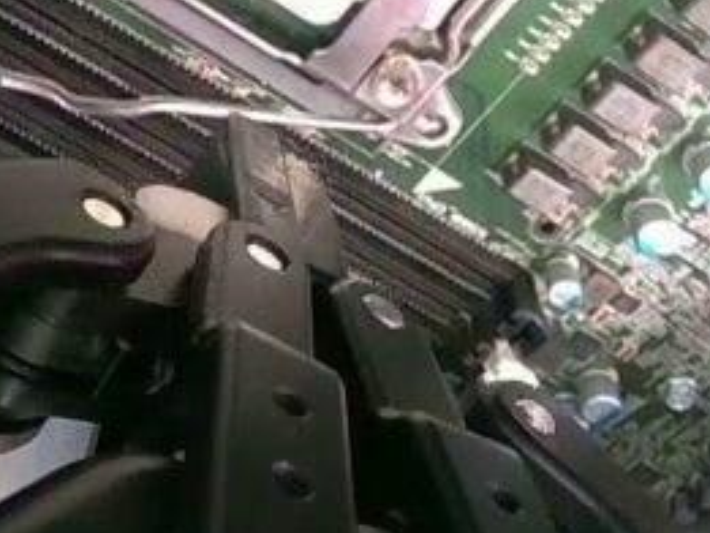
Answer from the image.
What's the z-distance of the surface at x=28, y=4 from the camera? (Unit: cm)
18.4

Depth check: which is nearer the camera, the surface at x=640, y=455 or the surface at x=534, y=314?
surface at x=534, y=314

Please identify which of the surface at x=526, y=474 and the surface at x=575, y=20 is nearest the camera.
surface at x=526, y=474

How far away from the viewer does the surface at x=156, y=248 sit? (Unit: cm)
12.0

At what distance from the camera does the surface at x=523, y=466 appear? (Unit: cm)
10.9

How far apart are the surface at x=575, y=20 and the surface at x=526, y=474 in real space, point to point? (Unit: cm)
10.6

